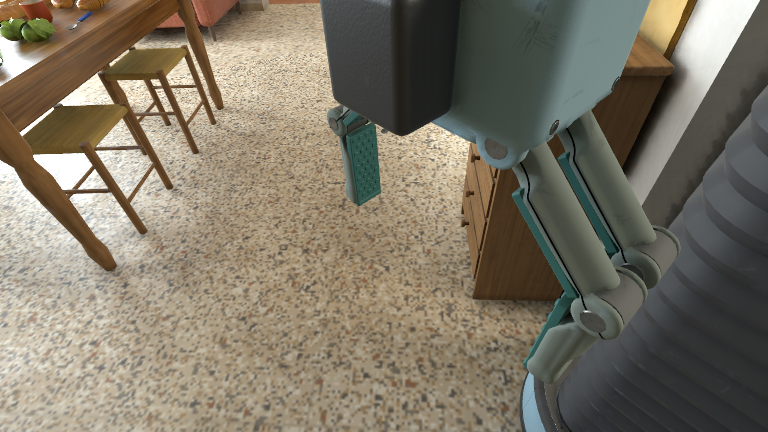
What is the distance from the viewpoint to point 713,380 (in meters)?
0.534

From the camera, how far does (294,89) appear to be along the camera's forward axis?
2.649 m

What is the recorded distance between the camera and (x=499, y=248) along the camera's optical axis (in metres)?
1.215

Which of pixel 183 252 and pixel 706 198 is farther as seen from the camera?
pixel 183 252

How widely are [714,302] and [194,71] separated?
2.359 meters

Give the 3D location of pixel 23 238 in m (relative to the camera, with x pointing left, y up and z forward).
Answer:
(1.586, -0.099, 1.724)

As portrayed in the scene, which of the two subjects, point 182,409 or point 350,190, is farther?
point 182,409

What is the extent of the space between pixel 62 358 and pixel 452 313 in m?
1.324

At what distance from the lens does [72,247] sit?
1674 mm

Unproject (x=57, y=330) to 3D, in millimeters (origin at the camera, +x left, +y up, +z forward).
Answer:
(1156, -405, 1388)

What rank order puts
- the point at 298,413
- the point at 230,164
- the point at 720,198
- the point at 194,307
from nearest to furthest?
the point at 720,198
the point at 298,413
the point at 194,307
the point at 230,164

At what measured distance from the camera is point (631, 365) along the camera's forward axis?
640 millimetres

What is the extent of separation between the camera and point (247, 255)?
5.267ft

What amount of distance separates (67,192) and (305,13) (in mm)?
2946

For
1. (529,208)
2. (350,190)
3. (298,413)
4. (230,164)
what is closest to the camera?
(529,208)

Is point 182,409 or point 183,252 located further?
point 183,252

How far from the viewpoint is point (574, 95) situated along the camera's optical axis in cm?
10.0

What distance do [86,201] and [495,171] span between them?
192.9 cm

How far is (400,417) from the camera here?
113.9 cm

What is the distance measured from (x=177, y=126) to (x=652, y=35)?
2.369 meters

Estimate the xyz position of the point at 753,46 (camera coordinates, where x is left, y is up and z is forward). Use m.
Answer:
(-0.643, 0.295, 0.681)

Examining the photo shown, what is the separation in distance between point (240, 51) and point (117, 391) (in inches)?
106.95

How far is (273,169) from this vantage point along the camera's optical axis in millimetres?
2017
